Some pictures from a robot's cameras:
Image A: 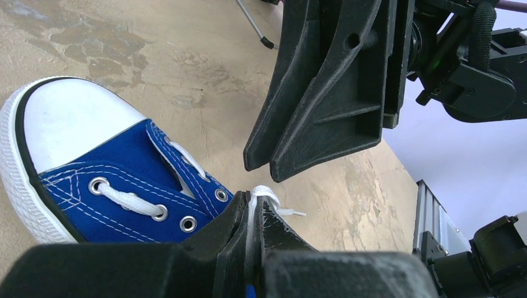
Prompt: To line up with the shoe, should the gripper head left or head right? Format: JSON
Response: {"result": "left"}

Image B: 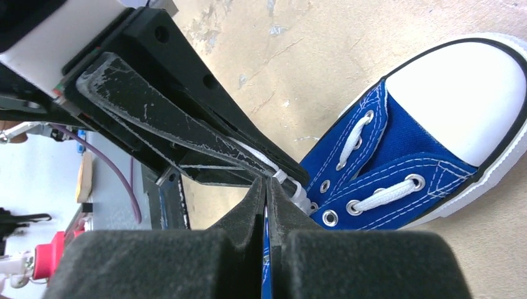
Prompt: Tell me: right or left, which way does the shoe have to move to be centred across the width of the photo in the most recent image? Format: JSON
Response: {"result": "left"}

